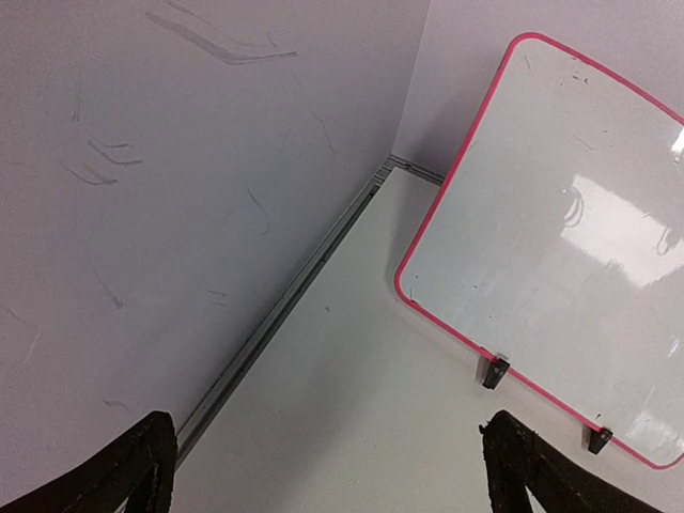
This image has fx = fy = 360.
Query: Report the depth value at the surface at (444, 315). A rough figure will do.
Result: Measured from the camera, the surface at (444, 315) is 36 centimeters away.
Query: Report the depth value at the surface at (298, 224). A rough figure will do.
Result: Measured from the camera, the surface at (298, 224) is 35 centimeters away.
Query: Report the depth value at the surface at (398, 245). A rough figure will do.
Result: Measured from the camera, the surface at (398, 245) is 45 centimeters away.
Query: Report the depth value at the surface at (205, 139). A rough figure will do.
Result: Measured from the camera, the surface at (205, 139) is 18 centimeters away.
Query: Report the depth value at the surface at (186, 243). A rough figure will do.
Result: Measured from the camera, the surface at (186, 243) is 20 centimeters away.
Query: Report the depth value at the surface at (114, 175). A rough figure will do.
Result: Measured from the camera, the surface at (114, 175) is 13 centimeters away.
